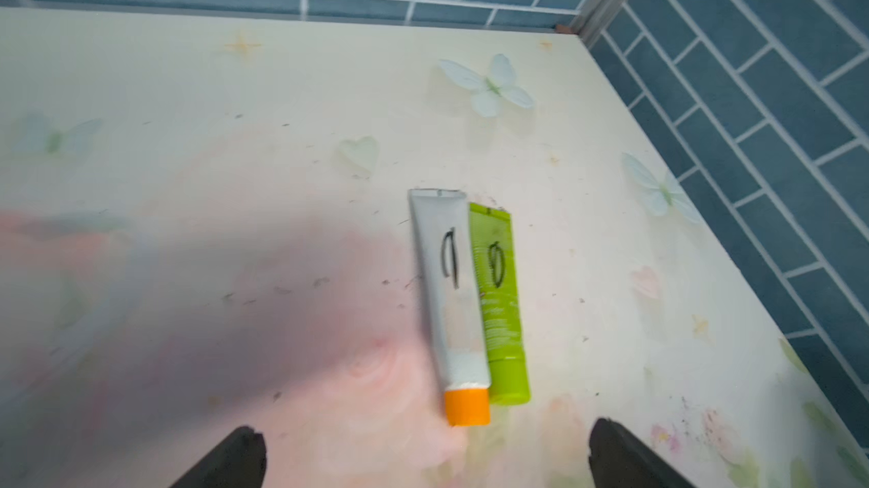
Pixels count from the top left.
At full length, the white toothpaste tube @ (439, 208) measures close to 6.4 inches.
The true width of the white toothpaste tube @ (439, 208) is 1.4 inches.
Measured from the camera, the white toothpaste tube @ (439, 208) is 10.8 inches away.
